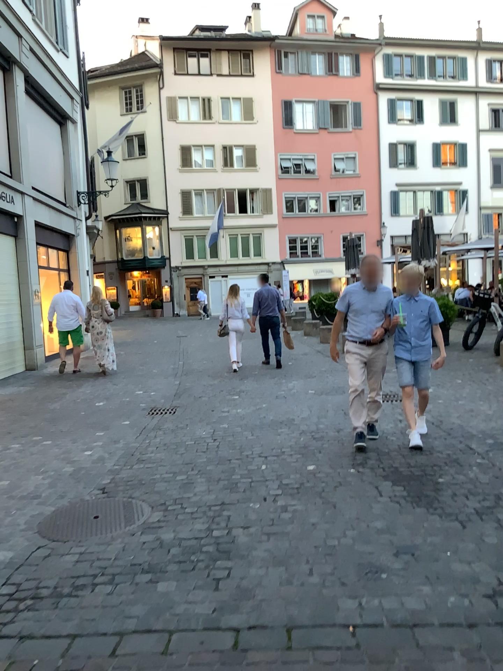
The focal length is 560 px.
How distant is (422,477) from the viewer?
3982 millimetres

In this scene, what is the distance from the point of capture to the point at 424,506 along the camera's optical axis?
3.45m

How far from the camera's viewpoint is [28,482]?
14.3 ft

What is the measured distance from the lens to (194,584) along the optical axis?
2.64 metres

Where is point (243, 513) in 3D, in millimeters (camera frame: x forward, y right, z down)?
(3473, -42, 1156)

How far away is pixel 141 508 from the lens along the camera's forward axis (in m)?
3.70

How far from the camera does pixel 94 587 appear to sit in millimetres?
2709

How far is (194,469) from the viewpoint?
4.47 metres

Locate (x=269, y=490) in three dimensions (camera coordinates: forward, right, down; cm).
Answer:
(386, 14, 112)

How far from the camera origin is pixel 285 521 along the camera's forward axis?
330cm

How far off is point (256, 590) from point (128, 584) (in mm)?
639

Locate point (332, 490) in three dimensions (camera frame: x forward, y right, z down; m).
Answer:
(3.79, 0.56, 1.10)

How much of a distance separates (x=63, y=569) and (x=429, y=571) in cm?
186

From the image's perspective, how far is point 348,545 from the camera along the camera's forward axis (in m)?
2.95
